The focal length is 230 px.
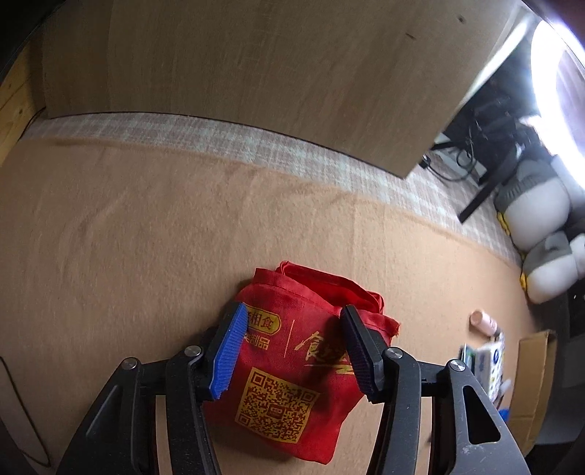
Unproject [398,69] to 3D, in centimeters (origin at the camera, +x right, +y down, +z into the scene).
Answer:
(9.7, -16.6, 14.2)

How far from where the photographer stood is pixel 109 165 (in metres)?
0.158

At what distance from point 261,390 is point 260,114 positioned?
24.0 cm

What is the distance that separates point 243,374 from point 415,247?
20.0cm

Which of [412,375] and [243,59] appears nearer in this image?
[412,375]

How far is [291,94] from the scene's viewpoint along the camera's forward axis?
0.609 ft

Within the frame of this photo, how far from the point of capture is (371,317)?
0.405ft

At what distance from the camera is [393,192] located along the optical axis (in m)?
0.236

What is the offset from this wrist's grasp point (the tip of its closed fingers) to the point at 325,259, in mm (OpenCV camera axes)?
(27, -26, 49)

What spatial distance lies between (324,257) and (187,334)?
0.390 feet

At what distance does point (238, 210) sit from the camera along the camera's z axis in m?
0.176

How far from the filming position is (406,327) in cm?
17.6

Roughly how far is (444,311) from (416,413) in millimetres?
193

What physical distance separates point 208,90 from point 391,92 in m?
0.185

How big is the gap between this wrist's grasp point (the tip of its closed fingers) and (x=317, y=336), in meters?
0.028

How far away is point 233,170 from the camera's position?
0.616 feet

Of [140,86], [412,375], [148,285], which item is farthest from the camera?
[140,86]

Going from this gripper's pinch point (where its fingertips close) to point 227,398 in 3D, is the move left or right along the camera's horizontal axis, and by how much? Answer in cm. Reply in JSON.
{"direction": "left", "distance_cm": 3.2}

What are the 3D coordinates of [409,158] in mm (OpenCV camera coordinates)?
(136, -105, 223)

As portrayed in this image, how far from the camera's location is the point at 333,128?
0.693ft

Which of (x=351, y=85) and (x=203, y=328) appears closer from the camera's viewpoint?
(x=203, y=328)

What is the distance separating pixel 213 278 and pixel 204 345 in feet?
0.246

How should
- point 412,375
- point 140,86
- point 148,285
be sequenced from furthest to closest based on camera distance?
point 140,86 > point 148,285 > point 412,375

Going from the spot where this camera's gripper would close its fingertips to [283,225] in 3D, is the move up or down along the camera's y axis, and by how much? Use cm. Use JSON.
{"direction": "up", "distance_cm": 5.3}

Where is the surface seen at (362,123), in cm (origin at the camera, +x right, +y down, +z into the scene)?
(7.2, -13.0, 20.0)

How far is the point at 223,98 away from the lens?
192 millimetres

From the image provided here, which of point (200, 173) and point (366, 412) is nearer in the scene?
point (366, 412)
